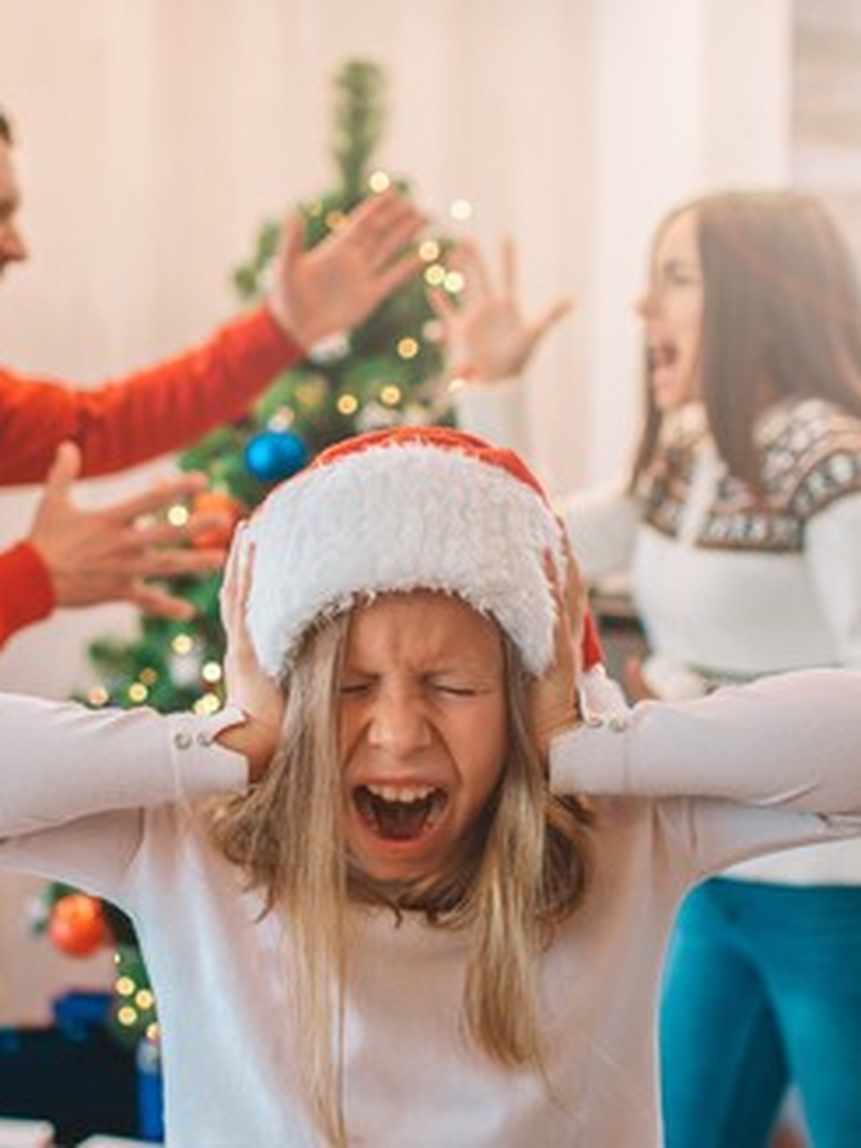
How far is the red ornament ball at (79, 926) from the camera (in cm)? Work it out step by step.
Opposite edges: (79, 892), (79, 959)
True size ≈ 10.2 cm
Size in the image = 959 - 892 = 67 px
Focal length ≈ 2040 px
Depth = focal length * true size / size in the image = 2040 * 10.2 / 67 = 310.6 cm
